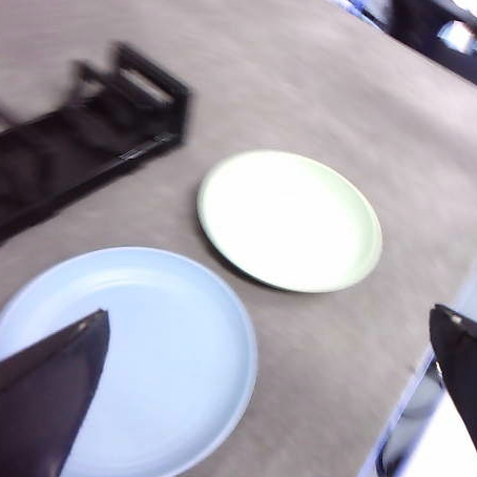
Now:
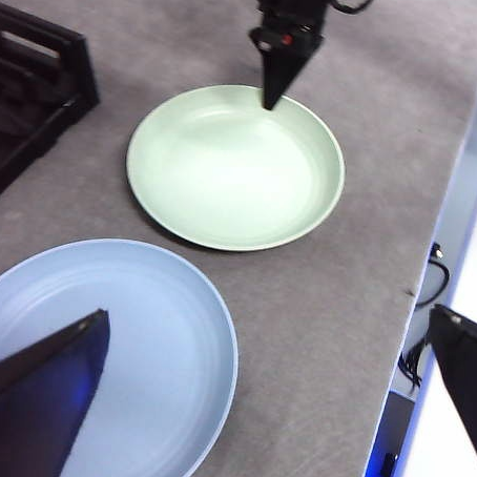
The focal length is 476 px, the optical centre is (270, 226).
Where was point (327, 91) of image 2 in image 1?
[373, 183]
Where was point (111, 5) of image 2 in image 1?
[210, 72]
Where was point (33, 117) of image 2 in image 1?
[131, 141]
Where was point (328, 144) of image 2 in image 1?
[366, 225]
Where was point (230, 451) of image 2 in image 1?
[226, 461]
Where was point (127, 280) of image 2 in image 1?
[173, 291]
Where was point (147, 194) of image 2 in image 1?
[206, 226]
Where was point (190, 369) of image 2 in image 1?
[209, 380]
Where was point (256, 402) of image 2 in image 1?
[258, 426]
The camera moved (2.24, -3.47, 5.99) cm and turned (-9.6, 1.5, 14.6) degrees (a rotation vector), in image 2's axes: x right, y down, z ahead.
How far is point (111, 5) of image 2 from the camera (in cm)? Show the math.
Match in image 1: (210, 72)
Lens distortion: small
Corrected for the turn = (210, 72) rotated by (9.6, -1.5, -14.6) degrees = (142, 2)
Shift in x = 142 - 111 = 31 px
Pixels from centre = 142 - 270 = -128 px
Depth = (focal length * move right - pixels from centre * move ahead) / shift = (476 * 2.24 - (-128) * 5.99) / 31 = (1066.24 - (-766.72)) / 31 = 1832.96 / 31 = 59.1 cm
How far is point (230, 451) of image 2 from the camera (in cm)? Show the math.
Match in image 1: (226, 461)
Lens distortion: small
Corrected for the turn = (226, 461) rotated by (9.6, -1.5, -14.6) degrees = (264, 374)
Shift in y = 374 - 451 = -77 px
Pixels from centre = 374 - 226 = 148 px
Depth = (focal length * move down - pixels from centre * move ahead) / shift = (476 * (-3.47) - 148 * 5.99) / (-77) = (-1651.72 - 886.52) / (-77) = -2538.24 / (-77) = 33.0 cm
